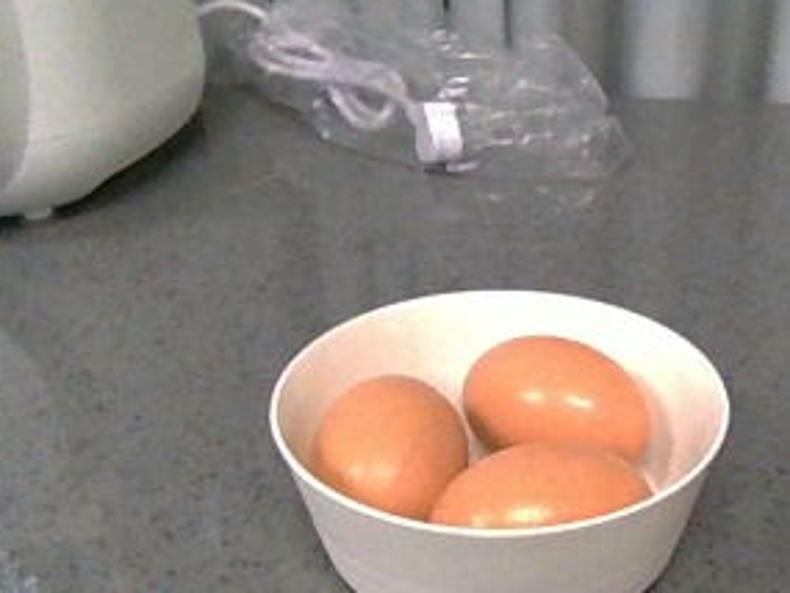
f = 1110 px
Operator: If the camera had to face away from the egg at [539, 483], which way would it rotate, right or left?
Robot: left
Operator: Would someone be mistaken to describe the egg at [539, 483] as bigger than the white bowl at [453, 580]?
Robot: yes
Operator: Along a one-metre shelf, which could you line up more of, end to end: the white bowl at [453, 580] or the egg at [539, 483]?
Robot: the egg
